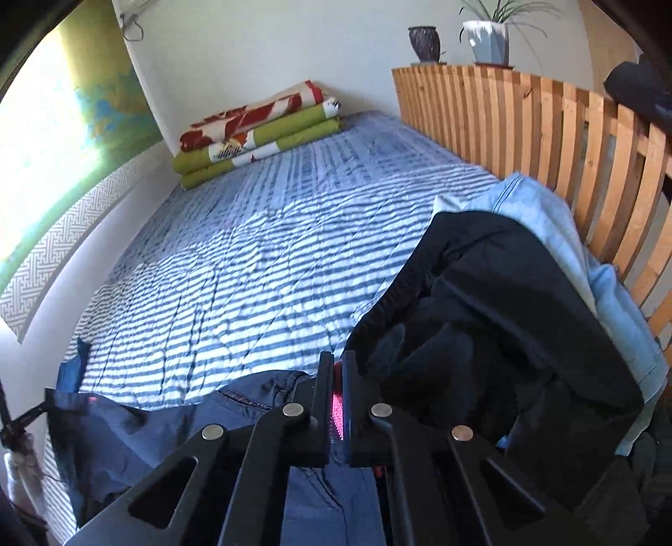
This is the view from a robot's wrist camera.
Q: Is the separation between the surface at (385,193) and the camera under 0.2 m? Return JSON.
A: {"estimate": false}
Q: Report the point-to-point distance between the surface at (274,113) and the surface at (268,359). In m, please. Round it. Return JSON.
A: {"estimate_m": 1.13}
Q: Distance from camera to the surface at (274,113) minus distance to the surface at (268,359): what is it (m)? Round it. Return JSON.
A: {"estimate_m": 0.63}
Q: Give the 3D distance separating the surface at (522,405) and the surface at (500,221). In m, please. Round it. Return JSON.
A: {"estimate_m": 0.19}
Q: I want the one farther from the camera, the surface at (522,405) or the surface at (500,221). Return JSON.
A: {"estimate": "surface at (500,221)"}
